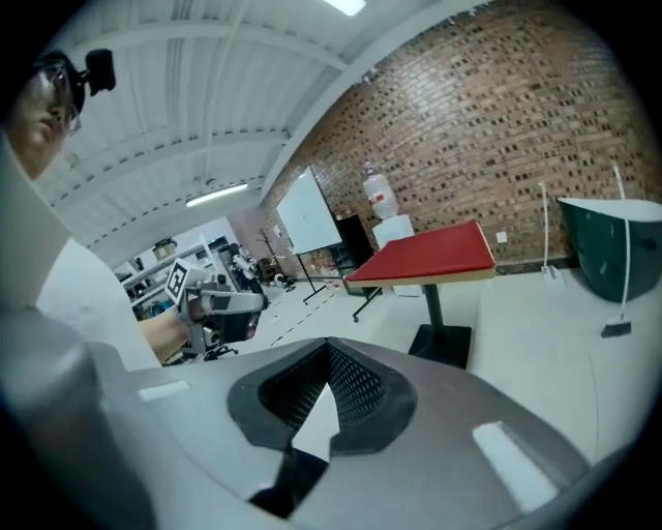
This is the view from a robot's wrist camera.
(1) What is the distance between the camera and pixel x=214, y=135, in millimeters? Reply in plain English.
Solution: From the viewpoint of this photo, pixel x=214, y=135 is 1536 millimeters away.
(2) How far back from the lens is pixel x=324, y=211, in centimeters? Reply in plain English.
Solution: From the lens, pixel x=324, y=211 is about 163.9 centimeters away.
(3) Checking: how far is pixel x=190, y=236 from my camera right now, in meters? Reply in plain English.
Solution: The distance from the camera to pixel x=190, y=236 is 3.886 meters.
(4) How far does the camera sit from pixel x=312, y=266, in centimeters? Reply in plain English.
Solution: The estimated depth of pixel x=312, y=266 from the camera is 275.4 centimeters.
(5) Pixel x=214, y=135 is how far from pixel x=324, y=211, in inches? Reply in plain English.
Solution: Pixel x=324, y=211 and pixel x=214, y=135 are 78.6 inches apart.
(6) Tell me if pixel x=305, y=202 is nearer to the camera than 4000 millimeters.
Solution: Yes
